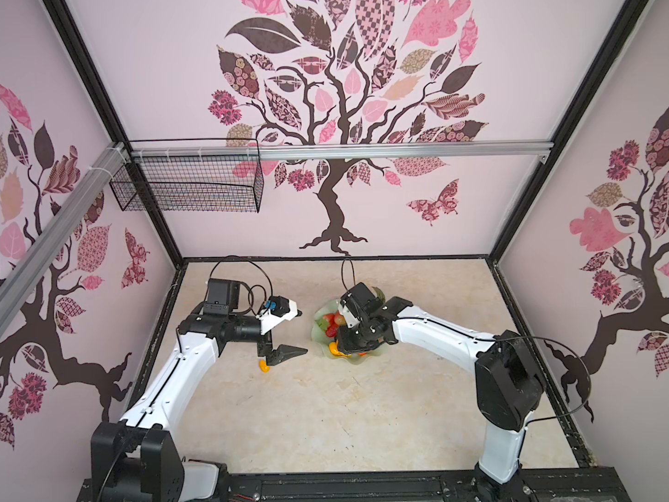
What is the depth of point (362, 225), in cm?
118.7
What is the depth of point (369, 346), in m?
0.79
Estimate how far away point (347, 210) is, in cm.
114.0
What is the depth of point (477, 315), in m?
1.08
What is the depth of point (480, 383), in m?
0.50
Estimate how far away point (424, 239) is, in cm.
123.2
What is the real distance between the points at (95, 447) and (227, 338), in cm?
24.8
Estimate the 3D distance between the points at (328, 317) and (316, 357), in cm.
12.4
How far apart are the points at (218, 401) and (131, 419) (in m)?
0.50
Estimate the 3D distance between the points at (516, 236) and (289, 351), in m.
0.93
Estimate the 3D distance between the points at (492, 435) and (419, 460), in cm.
28.7
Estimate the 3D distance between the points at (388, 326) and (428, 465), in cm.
40.5
